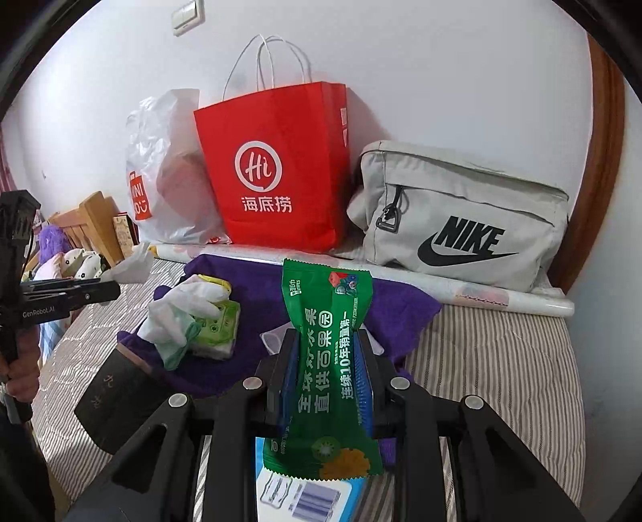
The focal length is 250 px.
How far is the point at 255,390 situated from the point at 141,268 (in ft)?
0.57

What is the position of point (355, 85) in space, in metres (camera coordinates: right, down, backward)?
(0.048, -0.305, -0.315)

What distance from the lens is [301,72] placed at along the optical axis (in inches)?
12.43

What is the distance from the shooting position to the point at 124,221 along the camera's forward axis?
0.68 meters

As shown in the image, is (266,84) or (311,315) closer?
(311,315)

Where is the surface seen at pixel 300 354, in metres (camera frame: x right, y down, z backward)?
(-0.011, 0.037, -0.108)

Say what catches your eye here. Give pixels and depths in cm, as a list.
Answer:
- grey fabric pouch [462, 217]: 27.3 cm
- green snack packet [329, 361]: 10.7 cm

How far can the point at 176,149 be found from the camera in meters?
0.34

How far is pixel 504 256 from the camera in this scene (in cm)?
26.6

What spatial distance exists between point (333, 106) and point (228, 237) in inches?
12.83

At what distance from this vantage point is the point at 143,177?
346 mm

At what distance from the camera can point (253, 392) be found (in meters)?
0.07

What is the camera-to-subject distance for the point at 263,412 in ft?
0.22

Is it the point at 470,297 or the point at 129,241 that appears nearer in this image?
the point at 470,297

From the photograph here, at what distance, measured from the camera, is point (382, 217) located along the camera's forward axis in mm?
328

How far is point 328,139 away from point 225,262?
0.791ft

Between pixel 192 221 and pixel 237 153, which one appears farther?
pixel 192 221

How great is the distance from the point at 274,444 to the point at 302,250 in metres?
0.36
